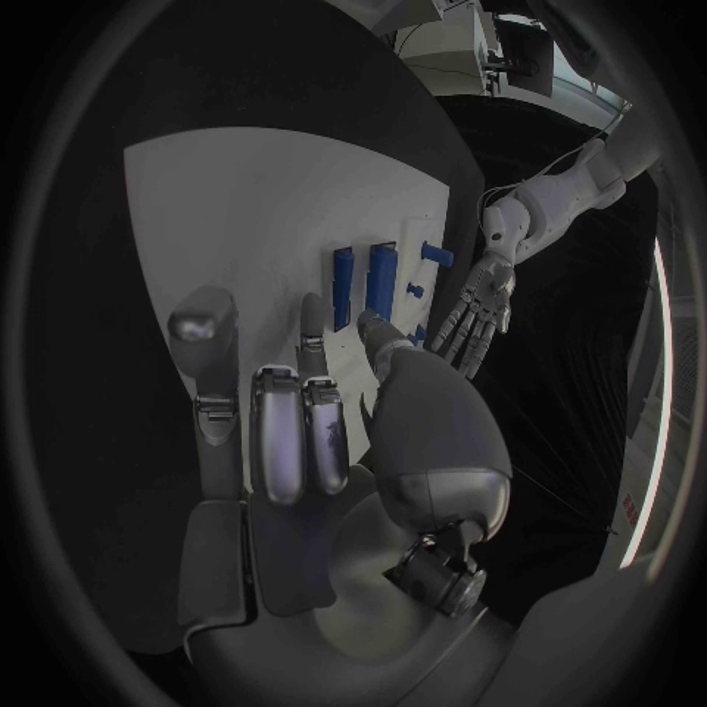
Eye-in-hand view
[INFO] the spot at pixel column 259, row 335 to the spot at pixel column 255, row 254 straight line (centimeters): 4.5
[INFO] closer to viewer the spot at pixel column 326, row 239 vs the spot at pixel column 508, row 243: spot at pixel column 326, row 239
[INFO] depth of the spot at pixel column 396, row 203 (centimeters): 18.7
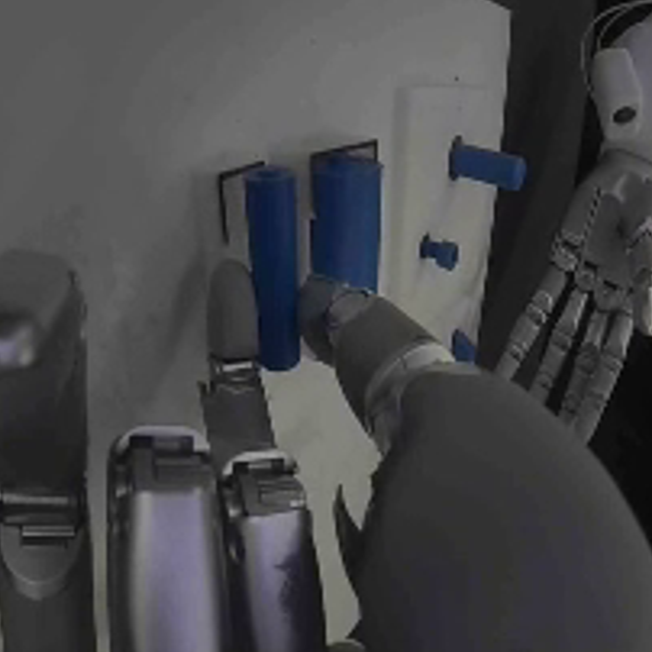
[INFO] the spot at pixel column 388, row 143 to the spot at pixel column 508, row 127 straight line (centimeters): 18.7
[INFO] closer to viewer the spot at pixel column 388, row 204 vs the spot at pixel column 166, row 37: spot at pixel column 166, row 37
[INFO] depth of the spot at pixel column 388, row 143 (centimeters): 21.0
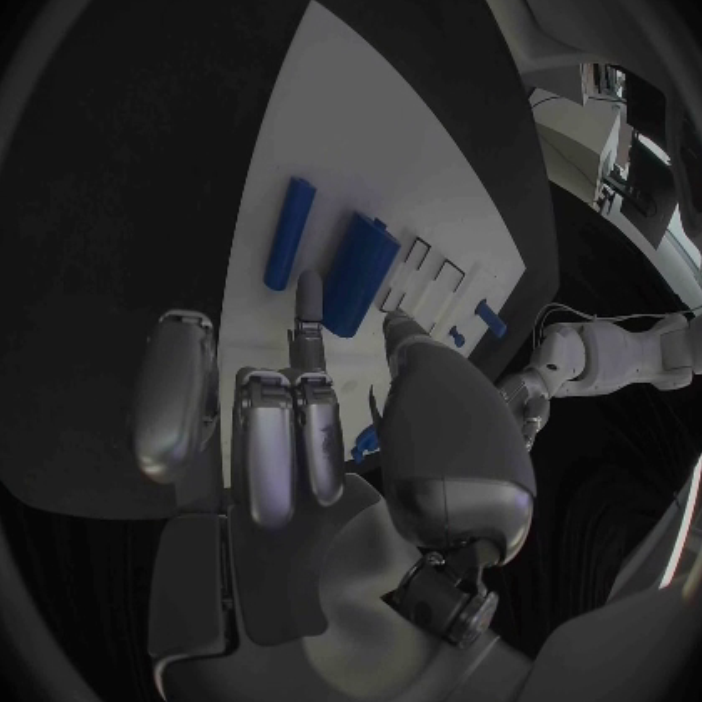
[INFO] the spot at pixel column 505, row 229 to the spot at pixel column 345, row 266 straight line (centimeters): 21.0
[INFO] closer to viewer the spot at pixel column 221, row 291 vs the spot at pixel column 376, row 116: spot at pixel column 376, row 116
[INFO] depth of the spot at pixel column 345, row 266 (centimeters): 12.6
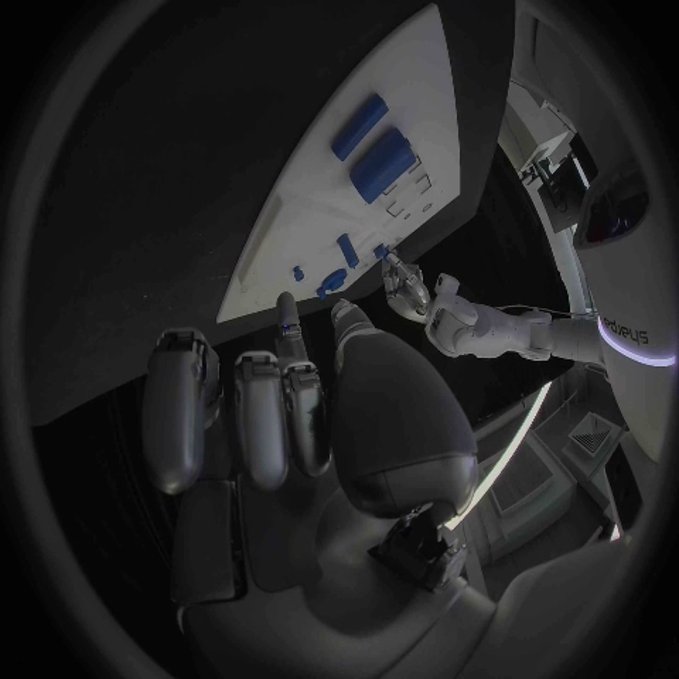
[INFO] the spot at pixel column 340, row 202 to the spot at pixel column 350, row 218 straight line (centimeters): 3.7
[INFO] closer to viewer the spot at pixel column 204, row 202 vs the spot at pixel column 350, row 218: spot at pixel column 204, row 202
[INFO] depth of the spot at pixel column 476, row 163 (centimeters): 22.9
